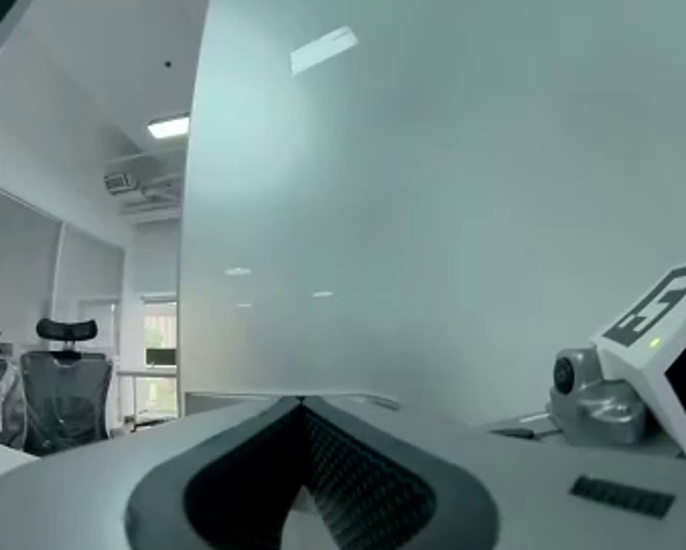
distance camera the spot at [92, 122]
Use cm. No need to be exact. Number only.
282

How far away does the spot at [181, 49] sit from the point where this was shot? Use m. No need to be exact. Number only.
2.28

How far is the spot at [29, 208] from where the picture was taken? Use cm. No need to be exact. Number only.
211

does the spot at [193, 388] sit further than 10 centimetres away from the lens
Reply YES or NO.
YES.

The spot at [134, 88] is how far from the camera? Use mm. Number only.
2570

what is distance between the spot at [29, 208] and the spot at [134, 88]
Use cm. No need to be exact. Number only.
175

